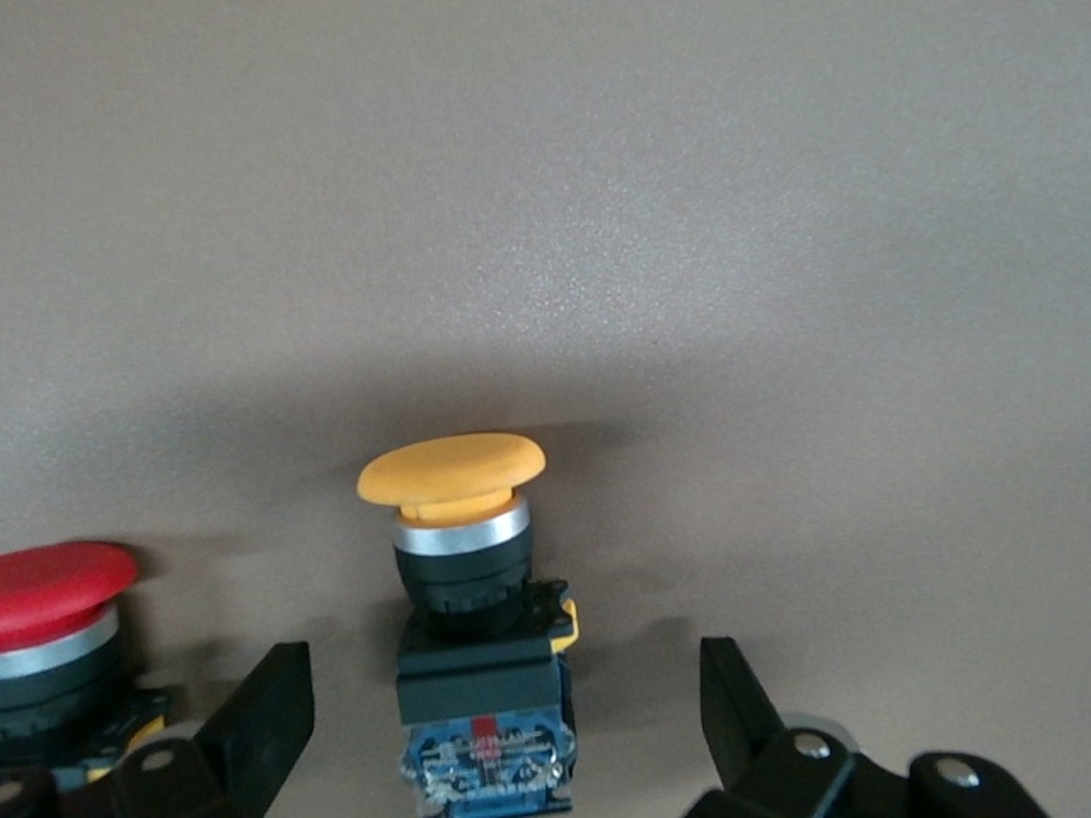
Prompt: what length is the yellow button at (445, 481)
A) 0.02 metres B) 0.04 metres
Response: B

